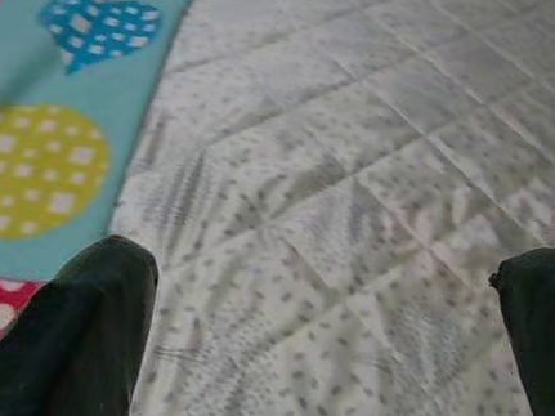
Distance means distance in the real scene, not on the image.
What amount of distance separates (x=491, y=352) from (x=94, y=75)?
29.4 centimetres

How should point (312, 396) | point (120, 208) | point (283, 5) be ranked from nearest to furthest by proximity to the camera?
point (312, 396), point (120, 208), point (283, 5)

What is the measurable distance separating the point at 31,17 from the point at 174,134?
13.9 centimetres

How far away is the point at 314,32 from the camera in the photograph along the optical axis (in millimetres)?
417

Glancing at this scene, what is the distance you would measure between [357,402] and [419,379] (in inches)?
1.42

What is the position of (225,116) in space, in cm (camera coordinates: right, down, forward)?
(-3.3, -5.9, 34.8)

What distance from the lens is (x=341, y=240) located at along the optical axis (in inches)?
11.95

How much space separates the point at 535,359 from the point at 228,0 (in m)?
0.39

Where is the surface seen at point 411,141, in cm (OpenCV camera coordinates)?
(9.2, -4.5, 36.1)

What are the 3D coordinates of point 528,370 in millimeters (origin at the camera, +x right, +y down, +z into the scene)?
(44, 29, 90)

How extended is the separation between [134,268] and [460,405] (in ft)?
0.72

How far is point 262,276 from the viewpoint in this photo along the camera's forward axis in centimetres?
28.2

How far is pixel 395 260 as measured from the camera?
0.30 m

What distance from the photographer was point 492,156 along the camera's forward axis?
0.37 meters

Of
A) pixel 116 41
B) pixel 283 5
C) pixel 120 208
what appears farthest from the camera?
pixel 283 5

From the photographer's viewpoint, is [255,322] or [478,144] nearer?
[255,322]

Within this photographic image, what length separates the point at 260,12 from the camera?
1.380 ft

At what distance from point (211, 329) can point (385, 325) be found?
0.302 feet

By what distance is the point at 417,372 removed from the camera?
0.26 meters

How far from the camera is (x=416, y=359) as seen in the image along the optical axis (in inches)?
10.47

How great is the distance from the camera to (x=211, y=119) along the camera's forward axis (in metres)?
0.34

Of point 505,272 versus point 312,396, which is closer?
point 505,272
